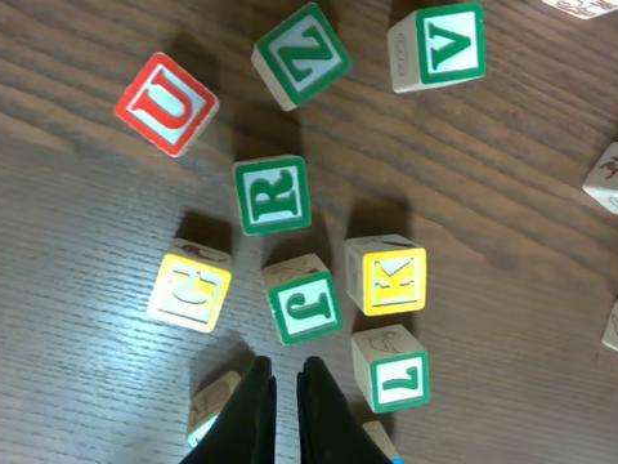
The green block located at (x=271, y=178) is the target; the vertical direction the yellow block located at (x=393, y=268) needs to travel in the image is up.
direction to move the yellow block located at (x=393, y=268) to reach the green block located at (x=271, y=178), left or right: left
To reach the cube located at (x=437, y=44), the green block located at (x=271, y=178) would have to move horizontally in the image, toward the right.
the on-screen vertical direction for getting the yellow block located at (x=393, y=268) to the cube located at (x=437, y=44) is up
